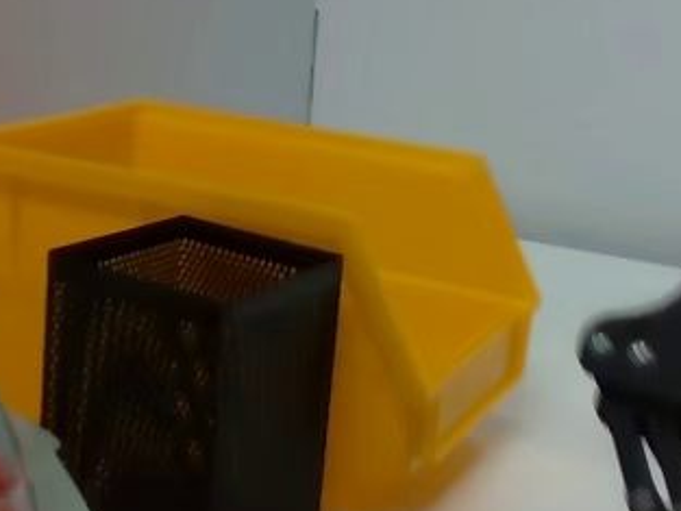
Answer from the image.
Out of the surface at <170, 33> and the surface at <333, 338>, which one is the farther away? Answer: The surface at <170, 33> is further.
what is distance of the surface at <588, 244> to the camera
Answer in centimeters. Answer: Roughly 94.1 centimeters from the viewpoint.
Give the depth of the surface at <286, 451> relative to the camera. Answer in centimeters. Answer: Looks like 44.9 centimeters.
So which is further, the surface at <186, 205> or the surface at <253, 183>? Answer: The surface at <253, 183>, it's more distant.
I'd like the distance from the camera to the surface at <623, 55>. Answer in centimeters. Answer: That's 89.9 centimeters.
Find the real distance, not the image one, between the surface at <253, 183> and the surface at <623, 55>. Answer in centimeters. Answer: That's roughly 37.8 centimeters.
